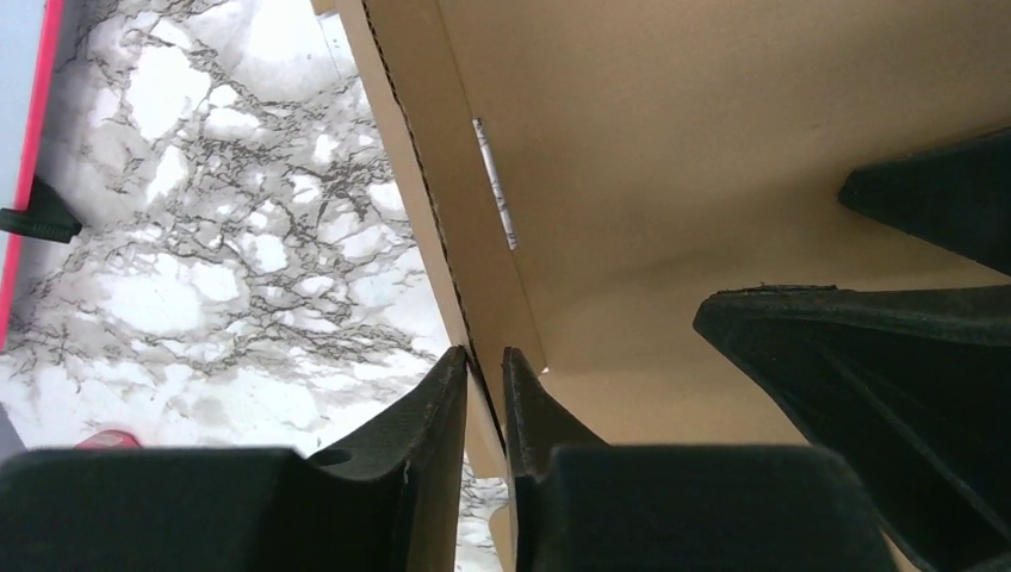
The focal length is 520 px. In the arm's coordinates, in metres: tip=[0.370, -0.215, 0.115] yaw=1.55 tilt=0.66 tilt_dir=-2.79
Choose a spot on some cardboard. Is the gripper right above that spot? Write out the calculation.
Cardboard: pixel (686, 116)
Where the gripper would land: (550, 279)
Offset right in the picture ≈ 0.055 m
Offset up in the picture ≈ 0.071 m
Picture right, in the arm's axes = (cos(yaw), sin(yaw)) = (cos(1.55), sin(1.55)) = (0.021, 1.000)
Picture up, in the arm's axes = (-sin(yaw), cos(yaw)) = (-1.000, 0.021)
Move = offset right × picture right + offset up × picture up = 0.055 × (0.021, 1.000) + 0.071 × (-1.000, 0.021) = (-0.070, 0.056) m
Target = tip + move = (0.370, -0.215) + (-0.070, 0.056) = (0.300, -0.159) m
Length of the move = √((-0.070)² + 0.056²) = 0.090 m
Lined up (within 0.02 m)? 0.090 ≥ 0.02, so no
